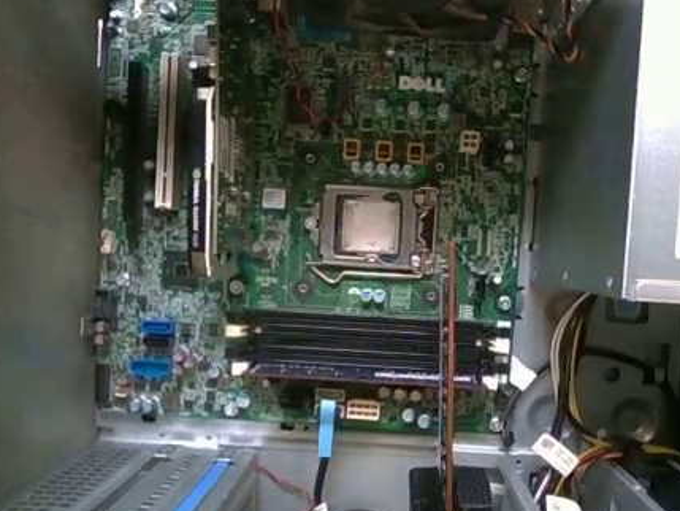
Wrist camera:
In this photo, of the spot at [565, 208] and the spot at [97, 210], the more distant one is the spot at [97, 210].
The distance separating the spot at [565, 208] and the spot at [637, 321] is roughly 11.2 centimetres.
The spot at [573, 464] sits 32.7 centimetres from the camera.
Between the spot at [97, 210] and the spot at [156, 48], the distance is 9.9 centimetres.
Between the spot at [487, 8] and the spot at [187, 27], the more distant from the lens is the spot at [187, 27].
The spot at [487, 8] lies at a distance from the spot at [573, 464] of about 23.6 centimetres.
